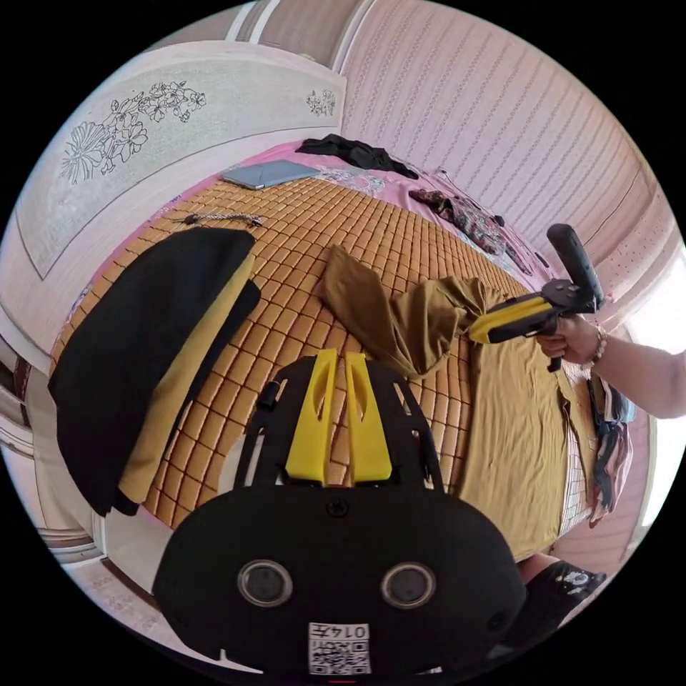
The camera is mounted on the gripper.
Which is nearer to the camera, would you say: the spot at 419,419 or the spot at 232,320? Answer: spot at 419,419
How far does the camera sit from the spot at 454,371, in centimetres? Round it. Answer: 28
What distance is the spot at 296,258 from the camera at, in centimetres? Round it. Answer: 30
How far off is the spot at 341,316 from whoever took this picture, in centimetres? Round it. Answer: 27
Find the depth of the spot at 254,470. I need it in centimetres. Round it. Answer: 6
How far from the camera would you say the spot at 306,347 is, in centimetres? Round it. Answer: 24
